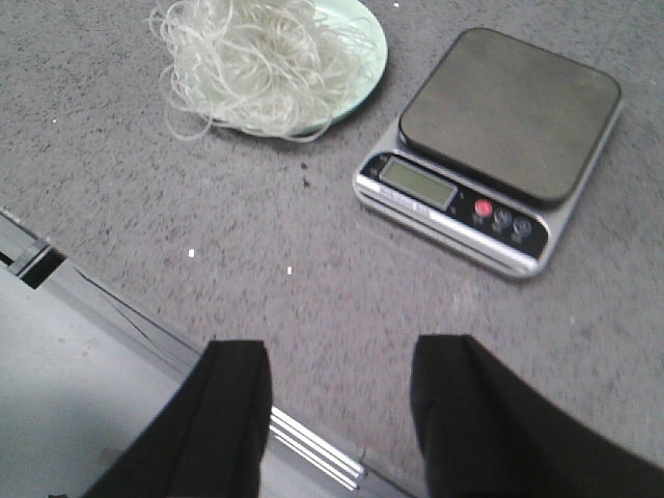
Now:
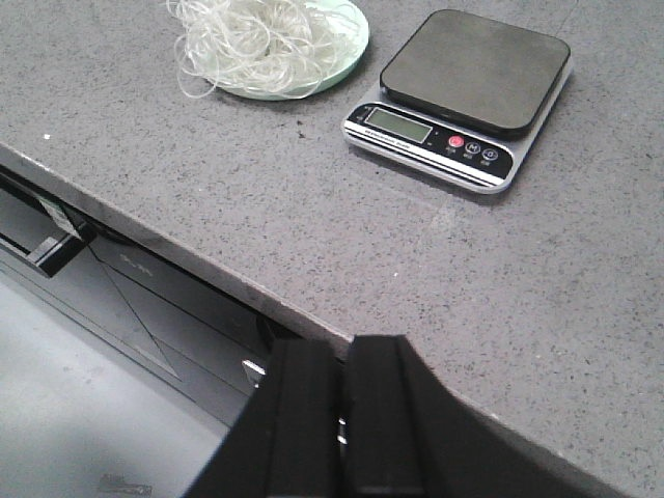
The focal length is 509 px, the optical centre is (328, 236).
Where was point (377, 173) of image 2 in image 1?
[391, 237]
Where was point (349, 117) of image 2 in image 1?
[361, 170]
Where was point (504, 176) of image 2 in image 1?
[537, 256]
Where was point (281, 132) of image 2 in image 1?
[283, 178]
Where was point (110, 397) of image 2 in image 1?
[106, 370]
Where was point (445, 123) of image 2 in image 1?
[472, 183]
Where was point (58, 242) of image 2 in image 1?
[40, 251]
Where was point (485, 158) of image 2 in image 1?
[516, 231]
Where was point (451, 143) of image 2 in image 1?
[478, 210]
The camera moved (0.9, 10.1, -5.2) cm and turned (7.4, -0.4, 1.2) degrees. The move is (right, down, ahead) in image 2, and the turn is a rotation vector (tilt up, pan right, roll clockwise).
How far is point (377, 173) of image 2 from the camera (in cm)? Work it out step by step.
In image 1: (391, 237)
Lens distortion: small
Corrected for the turn = (391, 237) rotated by (-7.4, 0.4, -1.2) degrees = (396, 302)
Disparity in y = 302 - 173 = 129 px
Pixels from centre = 302 - 236 = 66 px
Depth = (focal length · move down - pixels from centre · move ahead) / disparity = (509 · 10.1 - 66 · (-5.2)) / 129 = (5140.9 - (-343.2)) / 129 = 5484.1 / 129 = 42.5 cm
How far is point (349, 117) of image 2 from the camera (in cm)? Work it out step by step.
In image 1: (361, 170)
Lens distortion: small
Corrected for the turn = (361, 170) rotated by (-7.4, 0.4, -1.2) degrees = (364, 235)
Disparity in y = 235 - 117 = 118 px
Pixels from centre = 235 - 236 = -1 px
Depth = (focal length · move down - pixels from centre · move ahead) / disparity = (509 · 10.1 - (-1) · (-5.2)) / 118 = (5140.9 - 5.2) / 118 = 5135.7 / 118 = 43.5 cm
